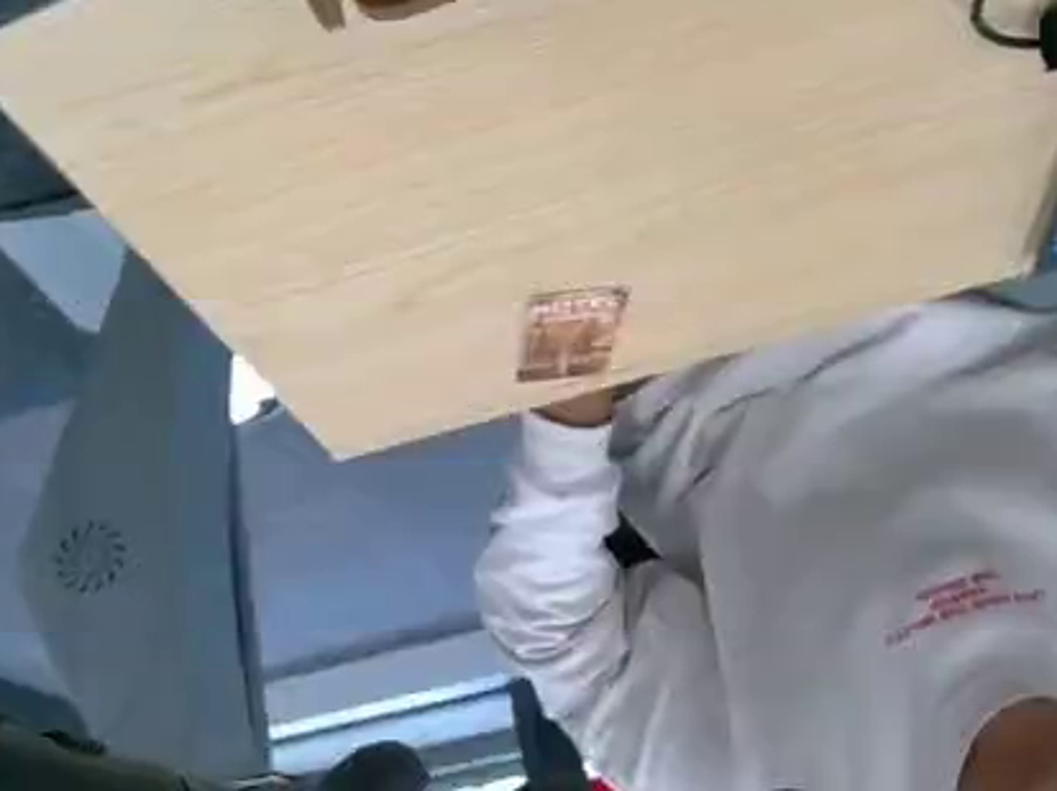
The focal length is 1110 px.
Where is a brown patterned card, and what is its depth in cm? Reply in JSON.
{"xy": [574, 316], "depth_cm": 58.6}
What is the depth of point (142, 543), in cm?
130.1
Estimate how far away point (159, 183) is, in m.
0.436
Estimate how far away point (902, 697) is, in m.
0.734
